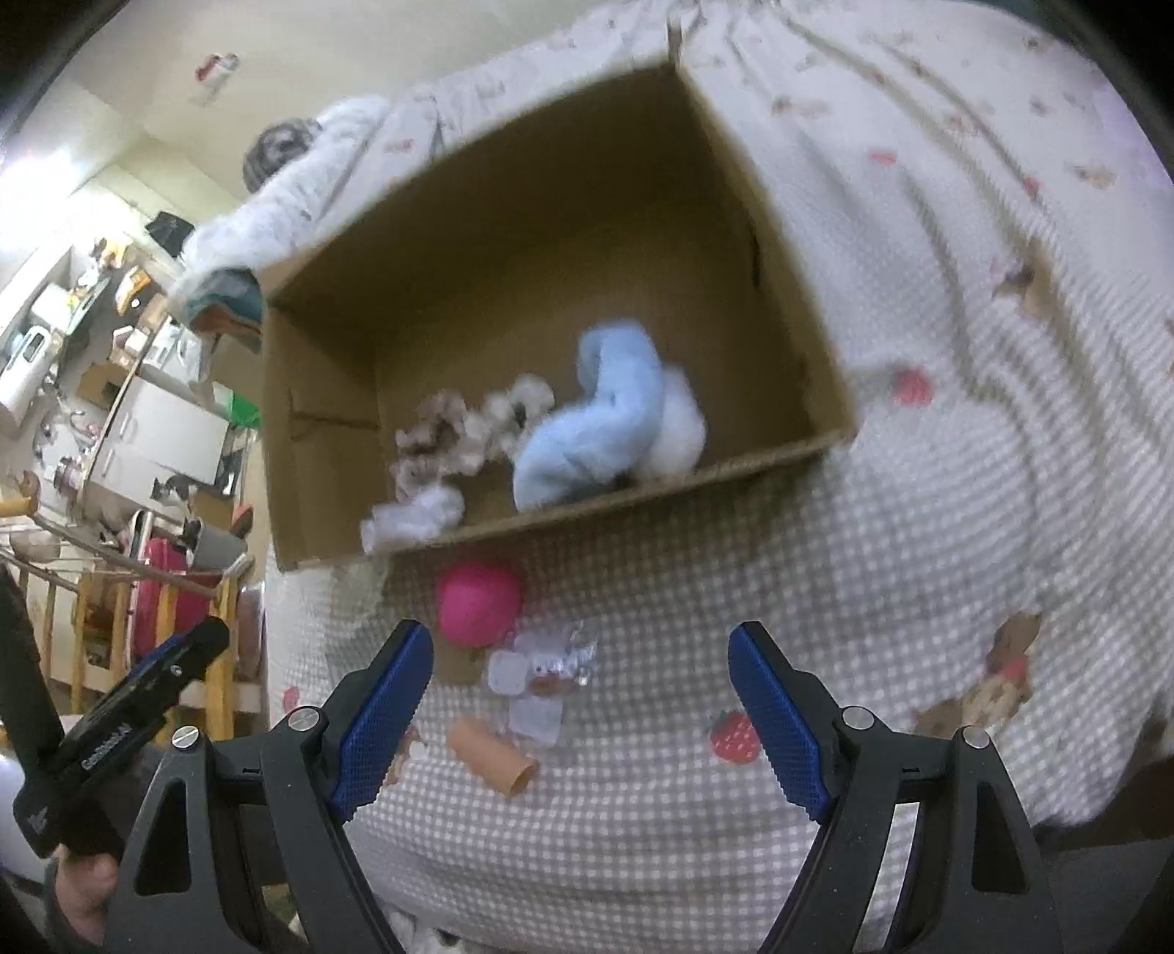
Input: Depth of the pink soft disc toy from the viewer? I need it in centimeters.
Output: 19.9
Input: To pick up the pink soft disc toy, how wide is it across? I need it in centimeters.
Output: 4.1
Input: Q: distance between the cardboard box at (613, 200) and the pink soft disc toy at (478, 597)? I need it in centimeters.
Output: 23.6
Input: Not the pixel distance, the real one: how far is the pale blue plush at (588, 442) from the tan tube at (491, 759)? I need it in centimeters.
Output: 16.1
